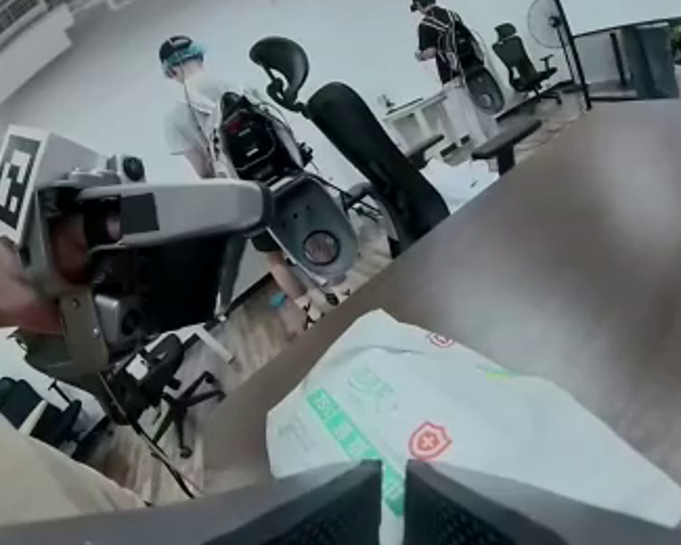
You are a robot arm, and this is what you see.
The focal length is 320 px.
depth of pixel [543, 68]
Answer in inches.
135.7 in.

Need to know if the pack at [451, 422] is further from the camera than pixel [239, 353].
No.

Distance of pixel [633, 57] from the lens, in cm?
133.0 cm.

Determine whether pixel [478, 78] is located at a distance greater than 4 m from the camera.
No.

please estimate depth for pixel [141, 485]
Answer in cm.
160.5 cm.

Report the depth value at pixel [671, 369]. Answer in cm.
10.0 cm.

